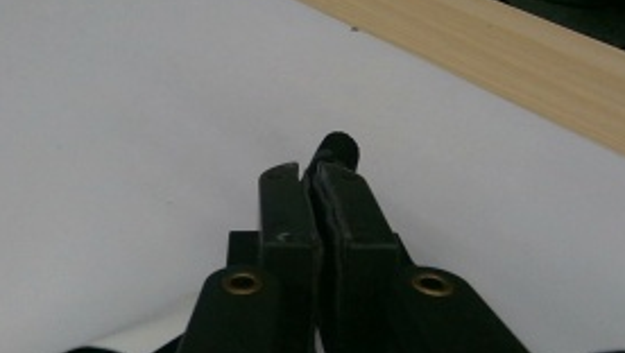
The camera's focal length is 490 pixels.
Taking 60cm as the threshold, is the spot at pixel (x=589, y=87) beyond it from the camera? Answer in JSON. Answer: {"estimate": false}
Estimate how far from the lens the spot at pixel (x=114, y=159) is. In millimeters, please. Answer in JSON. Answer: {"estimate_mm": 191}
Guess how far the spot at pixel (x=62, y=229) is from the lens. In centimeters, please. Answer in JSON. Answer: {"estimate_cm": 17.1}
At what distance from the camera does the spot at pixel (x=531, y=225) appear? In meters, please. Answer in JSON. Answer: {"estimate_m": 0.184}
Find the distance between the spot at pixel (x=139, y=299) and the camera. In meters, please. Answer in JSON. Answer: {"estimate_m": 0.157}
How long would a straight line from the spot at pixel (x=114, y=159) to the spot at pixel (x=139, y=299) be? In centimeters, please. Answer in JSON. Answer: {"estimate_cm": 6.3}
